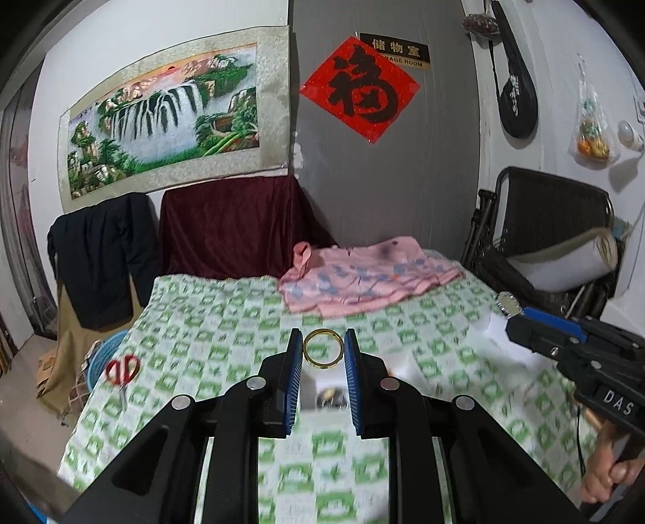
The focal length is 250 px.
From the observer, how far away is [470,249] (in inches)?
33.77

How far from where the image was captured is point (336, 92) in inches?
27.52

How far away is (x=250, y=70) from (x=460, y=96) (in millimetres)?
821

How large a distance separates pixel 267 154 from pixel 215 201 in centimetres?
25.2

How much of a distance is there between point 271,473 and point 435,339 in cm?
38.8

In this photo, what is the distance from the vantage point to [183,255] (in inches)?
26.50

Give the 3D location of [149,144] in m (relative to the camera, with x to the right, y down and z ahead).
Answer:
(-0.653, -0.487, 0.661)

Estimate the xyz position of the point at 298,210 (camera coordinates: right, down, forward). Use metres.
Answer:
(-0.072, -0.186, 0.700)

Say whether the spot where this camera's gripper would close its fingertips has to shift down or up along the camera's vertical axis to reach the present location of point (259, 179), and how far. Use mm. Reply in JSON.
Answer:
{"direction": "up", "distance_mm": 292}

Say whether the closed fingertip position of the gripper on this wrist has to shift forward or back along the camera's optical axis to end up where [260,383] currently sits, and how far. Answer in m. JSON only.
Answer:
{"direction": "back", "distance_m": 0.053}

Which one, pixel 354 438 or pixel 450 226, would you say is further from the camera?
pixel 450 226

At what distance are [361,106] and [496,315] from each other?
783 millimetres

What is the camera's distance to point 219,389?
1.161ft

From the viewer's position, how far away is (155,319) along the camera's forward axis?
52.0cm

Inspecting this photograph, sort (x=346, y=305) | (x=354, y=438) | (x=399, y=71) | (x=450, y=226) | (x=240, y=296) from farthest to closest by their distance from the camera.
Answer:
(x=450, y=226) > (x=399, y=71) > (x=240, y=296) > (x=346, y=305) > (x=354, y=438)

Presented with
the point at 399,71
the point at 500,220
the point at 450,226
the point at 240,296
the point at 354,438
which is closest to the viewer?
the point at 354,438

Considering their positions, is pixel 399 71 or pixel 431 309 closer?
pixel 431 309

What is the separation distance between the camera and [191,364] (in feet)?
1.318

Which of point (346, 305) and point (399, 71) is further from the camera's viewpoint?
point (399, 71)

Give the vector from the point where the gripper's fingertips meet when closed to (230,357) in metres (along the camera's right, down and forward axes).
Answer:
(-0.176, 0.122, 0.295)

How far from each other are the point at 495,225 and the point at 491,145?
13.53 inches

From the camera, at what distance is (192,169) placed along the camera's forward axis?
73.0cm

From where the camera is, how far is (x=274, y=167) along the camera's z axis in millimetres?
766

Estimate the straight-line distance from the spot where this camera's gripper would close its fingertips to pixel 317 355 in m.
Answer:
0.332

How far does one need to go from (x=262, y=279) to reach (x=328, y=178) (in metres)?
0.429

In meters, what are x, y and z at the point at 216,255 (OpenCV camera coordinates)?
(-0.318, -0.056, 0.687)

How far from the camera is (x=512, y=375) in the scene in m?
0.334
